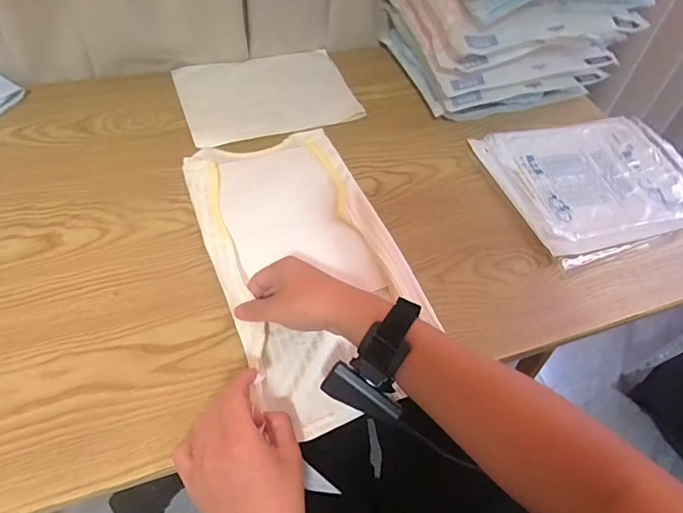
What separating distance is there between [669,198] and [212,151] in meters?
0.627

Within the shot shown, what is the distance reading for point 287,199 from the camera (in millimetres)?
568

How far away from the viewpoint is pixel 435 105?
2.231 ft

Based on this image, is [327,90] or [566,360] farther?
[566,360]

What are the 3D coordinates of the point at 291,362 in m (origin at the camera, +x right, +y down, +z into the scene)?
(-0.049, 0.105, 0.447)

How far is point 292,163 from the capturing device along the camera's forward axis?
60.5 centimetres

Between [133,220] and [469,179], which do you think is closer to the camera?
[133,220]

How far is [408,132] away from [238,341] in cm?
39.6

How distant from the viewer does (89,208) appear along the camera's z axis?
1.807ft

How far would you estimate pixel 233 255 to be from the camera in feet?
1.629

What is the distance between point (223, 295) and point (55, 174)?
296 mm

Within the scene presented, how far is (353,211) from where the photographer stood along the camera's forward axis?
1.839ft

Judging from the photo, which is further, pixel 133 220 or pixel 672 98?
pixel 672 98

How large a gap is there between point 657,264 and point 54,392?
0.679 m

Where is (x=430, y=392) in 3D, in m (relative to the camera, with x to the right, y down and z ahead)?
(0.071, 0.108, 0.359)

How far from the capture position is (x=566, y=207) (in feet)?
1.939

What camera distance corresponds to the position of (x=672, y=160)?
2.098ft

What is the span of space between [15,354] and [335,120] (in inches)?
18.86

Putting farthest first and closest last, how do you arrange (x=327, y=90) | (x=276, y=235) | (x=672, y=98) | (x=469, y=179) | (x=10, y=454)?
(x=672, y=98) > (x=327, y=90) > (x=469, y=179) > (x=276, y=235) > (x=10, y=454)

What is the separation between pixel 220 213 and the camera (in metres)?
0.546

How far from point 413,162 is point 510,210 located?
14.8cm

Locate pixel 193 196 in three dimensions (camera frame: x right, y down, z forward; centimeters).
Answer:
(-18.3, -7.4, 56.3)

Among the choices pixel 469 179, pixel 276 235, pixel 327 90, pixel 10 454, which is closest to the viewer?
pixel 10 454
